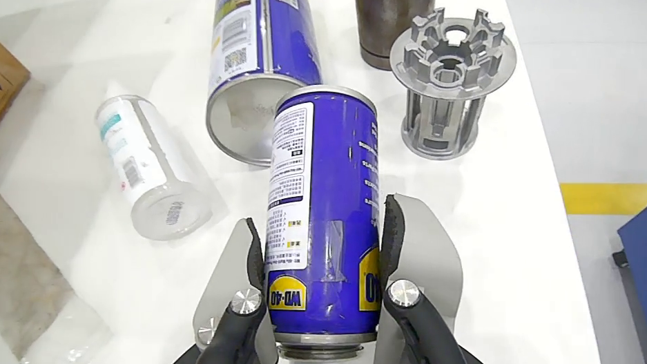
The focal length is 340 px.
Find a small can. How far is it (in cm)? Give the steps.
Location: (264, 50)
Opposite edges: (211, 46), (318, 55)
Apparent span = √((318 - 211)² + (55 - 46)²) = 107 px
Physical span ≈ 5.8 cm
Depth = focal length × physical span / apparent span = 340 × 5.8 / 107 = 18.4 cm
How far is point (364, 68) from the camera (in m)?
0.243
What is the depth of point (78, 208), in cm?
21.9
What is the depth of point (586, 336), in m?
0.144
